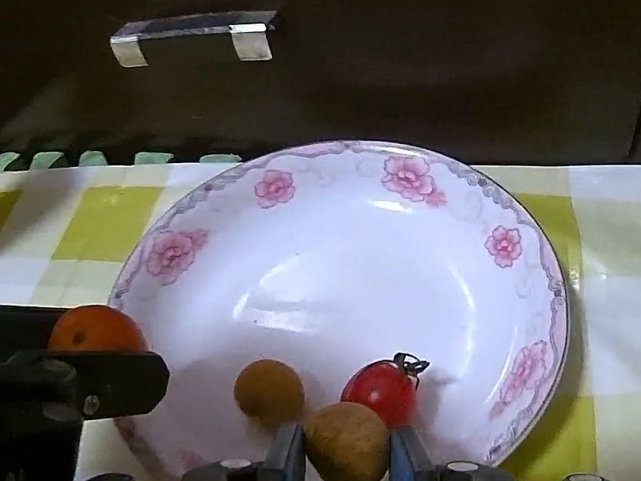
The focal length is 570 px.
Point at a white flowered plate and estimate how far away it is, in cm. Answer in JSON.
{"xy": [331, 257], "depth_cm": 25.9}
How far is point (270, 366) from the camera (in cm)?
20.7
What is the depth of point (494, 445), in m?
0.17
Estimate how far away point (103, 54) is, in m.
0.28
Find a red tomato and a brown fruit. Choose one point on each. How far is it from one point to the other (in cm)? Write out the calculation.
Red tomato: pixel (386, 384), depth: about 18.9 cm
Brown fruit: pixel (344, 436), depth: about 13.8 cm
Difference across the image: about 1.5 cm
Depth difference = 18.9 - 13.8 = 5.1 cm
Straight-line distance = sqrt(difference across the image^2 + depth difference^2) = sqrt(1.5^2 + 5.1^2) = 5.3 cm
